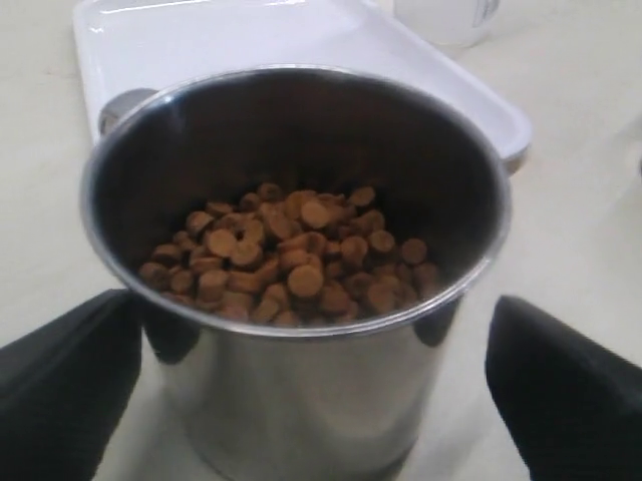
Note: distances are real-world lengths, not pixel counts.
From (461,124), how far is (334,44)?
8.54 inches

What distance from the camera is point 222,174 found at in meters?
0.137

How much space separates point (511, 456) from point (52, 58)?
0.995 ft

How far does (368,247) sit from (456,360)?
5.3 centimetres

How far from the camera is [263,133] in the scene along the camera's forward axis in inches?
5.31

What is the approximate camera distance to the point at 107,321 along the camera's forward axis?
0.103 meters

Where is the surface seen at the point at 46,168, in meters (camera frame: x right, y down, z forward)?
(-0.119, -0.022, 0.217)

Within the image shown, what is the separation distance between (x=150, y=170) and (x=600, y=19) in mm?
356

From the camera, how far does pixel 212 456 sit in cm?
12.2

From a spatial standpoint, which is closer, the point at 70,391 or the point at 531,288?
the point at 70,391

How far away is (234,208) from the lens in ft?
0.477

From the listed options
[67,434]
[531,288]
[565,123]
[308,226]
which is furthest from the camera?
[565,123]

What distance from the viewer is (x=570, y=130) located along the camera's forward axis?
24.8 cm

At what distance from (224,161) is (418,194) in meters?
0.053

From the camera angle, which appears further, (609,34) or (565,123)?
(609,34)

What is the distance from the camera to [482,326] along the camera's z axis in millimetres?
163

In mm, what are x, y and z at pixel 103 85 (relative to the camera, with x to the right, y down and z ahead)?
(-114, -70, 264)

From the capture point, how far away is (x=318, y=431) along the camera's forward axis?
0.318ft

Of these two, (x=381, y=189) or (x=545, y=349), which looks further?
(x=381, y=189)

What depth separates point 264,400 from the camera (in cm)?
8.8

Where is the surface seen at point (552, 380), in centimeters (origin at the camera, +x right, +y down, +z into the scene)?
(4.4, 3.0, 9.3)

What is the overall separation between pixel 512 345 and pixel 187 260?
8.0cm

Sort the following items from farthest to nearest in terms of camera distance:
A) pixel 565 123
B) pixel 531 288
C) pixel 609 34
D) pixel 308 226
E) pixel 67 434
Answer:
pixel 609 34 > pixel 565 123 > pixel 531 288 > pixel 308 226 > pixel 67 434
